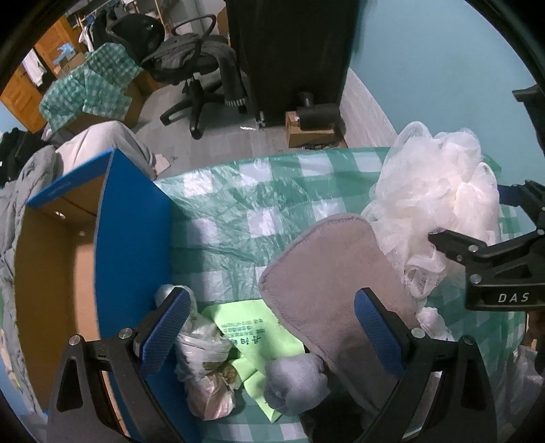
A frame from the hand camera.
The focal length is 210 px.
Estimate the distance between the camera and the dark cabinet at <292, 51>. [mm]
Answer: 626
Answer this for the image: the grey slipper at <330, 283> closer to the camera than the small cardboard box at <303, 138>? Write 1 for yes and 0 for no.
Answer: 1
distance from the office chair at <197, 68> to the open blue cardboard box at <133, 252>? [mm]
Answer: 980
Tell me the distance from the viewpoint to the green paper at <252, 330>. [mm]
Answer: 166
